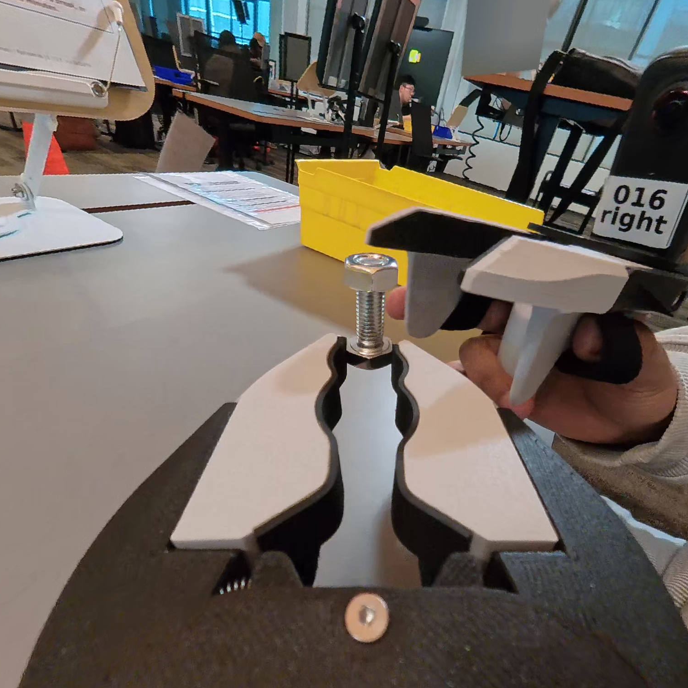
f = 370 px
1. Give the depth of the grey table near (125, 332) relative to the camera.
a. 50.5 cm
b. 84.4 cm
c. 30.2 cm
c
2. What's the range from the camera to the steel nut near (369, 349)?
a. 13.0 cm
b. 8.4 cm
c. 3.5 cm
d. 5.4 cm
a
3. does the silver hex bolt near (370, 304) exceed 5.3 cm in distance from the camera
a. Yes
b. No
a
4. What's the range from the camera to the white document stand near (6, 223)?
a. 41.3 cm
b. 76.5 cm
a
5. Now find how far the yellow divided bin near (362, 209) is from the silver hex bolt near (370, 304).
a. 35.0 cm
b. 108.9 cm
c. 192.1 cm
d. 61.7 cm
a
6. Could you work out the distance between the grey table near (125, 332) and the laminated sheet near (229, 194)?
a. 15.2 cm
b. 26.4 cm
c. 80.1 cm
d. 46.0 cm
d
